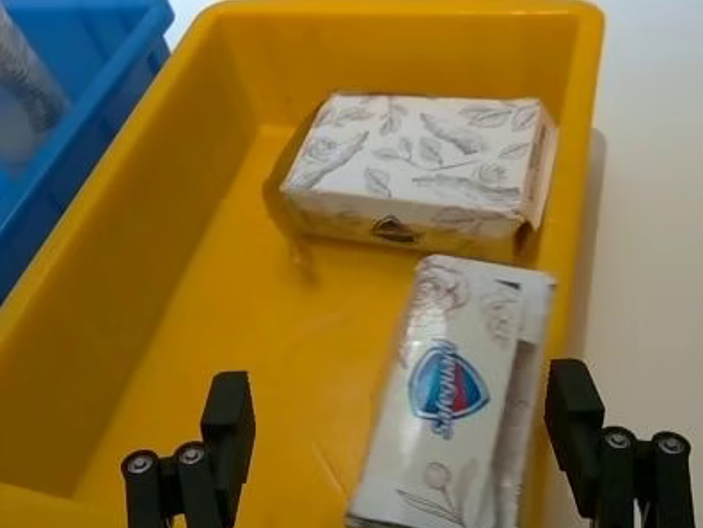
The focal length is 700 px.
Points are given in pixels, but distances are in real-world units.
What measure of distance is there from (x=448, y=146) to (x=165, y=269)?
13.2 cm

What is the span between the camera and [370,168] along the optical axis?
0.946ft

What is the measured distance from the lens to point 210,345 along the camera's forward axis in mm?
292

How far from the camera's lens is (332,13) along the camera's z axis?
0.318 m

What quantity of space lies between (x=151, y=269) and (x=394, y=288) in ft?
0.339

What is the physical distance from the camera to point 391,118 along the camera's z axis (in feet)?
0.999

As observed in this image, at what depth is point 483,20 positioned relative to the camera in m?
0.297

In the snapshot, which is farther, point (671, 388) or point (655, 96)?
point (655, 96)

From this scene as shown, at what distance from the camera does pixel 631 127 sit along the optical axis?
0.331 metres

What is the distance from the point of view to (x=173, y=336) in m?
0.299

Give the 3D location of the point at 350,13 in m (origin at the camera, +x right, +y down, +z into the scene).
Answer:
(0.000, -0.112, 0.315)

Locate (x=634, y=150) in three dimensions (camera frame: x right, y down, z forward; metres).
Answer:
(0.132, -0.053, 0.321)

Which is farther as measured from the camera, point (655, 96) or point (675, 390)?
point (655, 96)

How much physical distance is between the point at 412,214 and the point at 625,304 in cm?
9.2

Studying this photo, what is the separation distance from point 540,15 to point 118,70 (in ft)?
0.600

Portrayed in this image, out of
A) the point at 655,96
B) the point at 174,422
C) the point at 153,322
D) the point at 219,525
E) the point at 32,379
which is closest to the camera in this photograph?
the point at 219,525

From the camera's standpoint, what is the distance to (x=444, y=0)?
0.304 metres

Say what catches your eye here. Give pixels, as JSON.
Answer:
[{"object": "wrapped pack", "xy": [457, 392]}]
